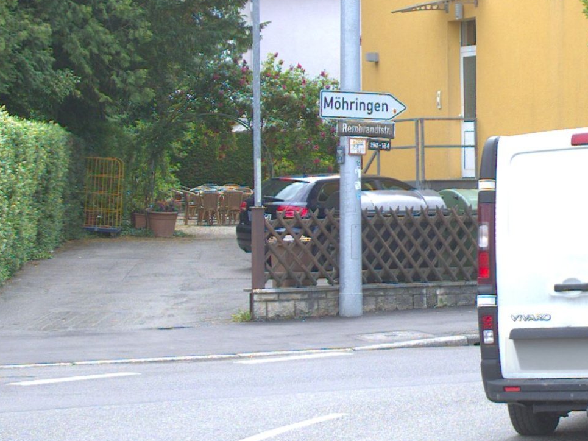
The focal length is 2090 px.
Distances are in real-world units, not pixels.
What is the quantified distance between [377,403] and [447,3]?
66.2ft

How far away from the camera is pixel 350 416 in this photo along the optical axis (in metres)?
14.8

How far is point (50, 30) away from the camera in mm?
34740

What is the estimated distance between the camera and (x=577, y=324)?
11999mm

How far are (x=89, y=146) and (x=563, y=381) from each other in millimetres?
26518

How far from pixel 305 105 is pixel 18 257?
48.8ft

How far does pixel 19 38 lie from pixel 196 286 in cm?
719

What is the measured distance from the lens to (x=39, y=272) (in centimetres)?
3120

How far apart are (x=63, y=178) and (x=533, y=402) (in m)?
22.9

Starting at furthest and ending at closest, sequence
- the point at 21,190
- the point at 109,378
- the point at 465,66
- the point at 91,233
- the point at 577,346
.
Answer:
the point at 91,233 → the point at 465,66 → the point at 21,190 → the point at 109,378 → the point at 577,346

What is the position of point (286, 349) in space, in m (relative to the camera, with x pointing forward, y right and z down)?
(21.49, -0.07, 1.32)

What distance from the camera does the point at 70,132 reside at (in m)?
34.2

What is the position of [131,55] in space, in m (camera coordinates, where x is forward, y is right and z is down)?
(39.67, -3.08, -3.11)

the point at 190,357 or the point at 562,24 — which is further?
the point at 562,24

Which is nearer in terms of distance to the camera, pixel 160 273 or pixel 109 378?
pixel 109 378

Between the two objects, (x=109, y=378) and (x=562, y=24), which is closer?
(x=109, y=378)

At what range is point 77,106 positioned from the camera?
130 ft

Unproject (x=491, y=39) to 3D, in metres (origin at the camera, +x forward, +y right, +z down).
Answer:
(37.13, 3.52, -3.20)

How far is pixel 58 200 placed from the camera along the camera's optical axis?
112 feet

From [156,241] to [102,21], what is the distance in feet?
13.6

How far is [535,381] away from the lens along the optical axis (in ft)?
39.7

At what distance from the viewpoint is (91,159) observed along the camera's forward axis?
38.2 metres

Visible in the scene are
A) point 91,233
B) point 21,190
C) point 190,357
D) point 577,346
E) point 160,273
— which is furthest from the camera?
point 91,233
